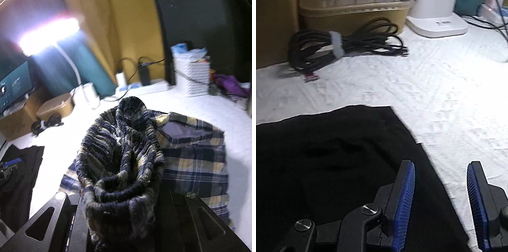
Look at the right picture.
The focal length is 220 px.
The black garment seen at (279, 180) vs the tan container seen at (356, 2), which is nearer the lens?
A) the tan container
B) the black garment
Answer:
B
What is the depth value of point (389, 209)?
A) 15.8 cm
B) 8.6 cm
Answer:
B
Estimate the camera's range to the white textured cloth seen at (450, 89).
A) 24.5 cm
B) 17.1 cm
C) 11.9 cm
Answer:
A
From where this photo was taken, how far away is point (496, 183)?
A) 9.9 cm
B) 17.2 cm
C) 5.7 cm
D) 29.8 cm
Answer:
B
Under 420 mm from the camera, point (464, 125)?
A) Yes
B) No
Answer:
A
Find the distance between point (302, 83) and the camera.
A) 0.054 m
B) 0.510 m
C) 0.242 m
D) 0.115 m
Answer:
C
